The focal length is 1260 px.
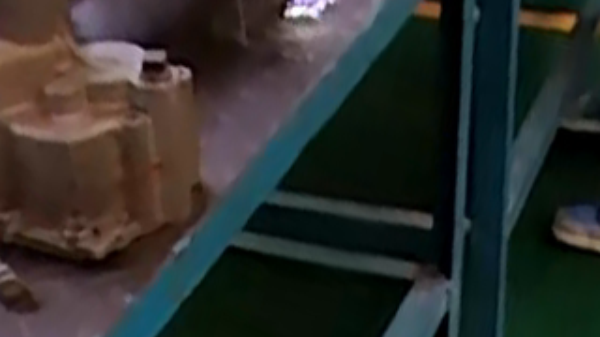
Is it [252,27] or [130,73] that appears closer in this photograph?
[130,73]

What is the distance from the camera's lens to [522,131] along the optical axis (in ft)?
5.230

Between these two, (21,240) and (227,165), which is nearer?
(21,240)

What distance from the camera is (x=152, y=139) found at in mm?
729

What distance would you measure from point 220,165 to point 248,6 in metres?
0.218

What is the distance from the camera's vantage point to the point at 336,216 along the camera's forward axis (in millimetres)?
1479

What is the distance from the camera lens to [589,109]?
1.934 metres

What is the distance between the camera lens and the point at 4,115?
0.697m

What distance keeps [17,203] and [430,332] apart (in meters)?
0.792

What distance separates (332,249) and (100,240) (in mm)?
736

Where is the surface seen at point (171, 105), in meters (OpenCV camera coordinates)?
(-0.076, -0.037, 0.738)

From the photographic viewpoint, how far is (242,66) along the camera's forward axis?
3.081ft

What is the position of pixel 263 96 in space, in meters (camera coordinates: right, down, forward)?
(-0.026, -0.051, 0.897)

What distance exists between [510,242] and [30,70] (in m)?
1.033

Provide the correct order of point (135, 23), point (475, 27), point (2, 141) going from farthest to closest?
point (475, 27), point (135, 23), point (2, 141)

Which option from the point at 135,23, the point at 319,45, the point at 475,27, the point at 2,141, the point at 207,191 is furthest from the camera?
the point at 475,27

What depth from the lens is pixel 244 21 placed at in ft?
3.216

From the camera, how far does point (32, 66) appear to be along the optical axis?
70.9 centimetres

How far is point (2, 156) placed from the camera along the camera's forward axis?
71.3cm

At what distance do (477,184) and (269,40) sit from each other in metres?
0.597

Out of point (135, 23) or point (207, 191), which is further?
point (135, 23)

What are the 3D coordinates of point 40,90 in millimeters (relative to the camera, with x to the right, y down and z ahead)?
(-150, -45, 719)

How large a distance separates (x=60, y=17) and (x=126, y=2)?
0.338 m
